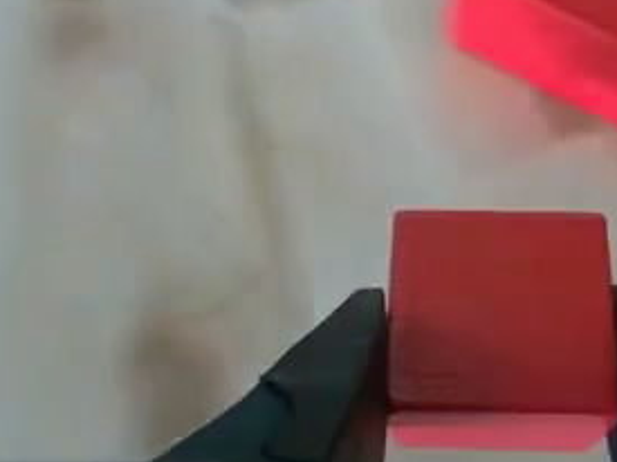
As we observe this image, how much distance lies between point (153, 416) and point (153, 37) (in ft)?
0.332

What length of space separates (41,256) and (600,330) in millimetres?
134

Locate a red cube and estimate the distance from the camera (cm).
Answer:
(501, 330), 9.4 cm

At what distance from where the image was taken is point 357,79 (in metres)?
0.189

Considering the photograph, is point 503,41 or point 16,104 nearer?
point 503,41

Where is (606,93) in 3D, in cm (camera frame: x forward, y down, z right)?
(16.6, -3.3, 7.2)

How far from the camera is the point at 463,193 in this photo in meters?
0.172

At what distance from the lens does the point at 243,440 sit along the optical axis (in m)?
0.066

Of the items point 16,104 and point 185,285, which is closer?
point 185,285

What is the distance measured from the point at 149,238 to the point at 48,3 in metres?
0.082

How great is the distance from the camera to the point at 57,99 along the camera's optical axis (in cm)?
19.9

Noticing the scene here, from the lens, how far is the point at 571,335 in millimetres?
92

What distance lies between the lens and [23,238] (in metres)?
0.183

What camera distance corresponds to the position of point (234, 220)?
0.583 feet

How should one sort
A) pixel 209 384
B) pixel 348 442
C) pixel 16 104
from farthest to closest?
pixel 16 104 > pixel 209 384 > pixel 348 442

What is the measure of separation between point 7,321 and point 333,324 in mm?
107

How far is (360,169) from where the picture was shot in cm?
17.9

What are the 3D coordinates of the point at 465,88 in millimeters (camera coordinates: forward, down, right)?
(184, -37, 41)
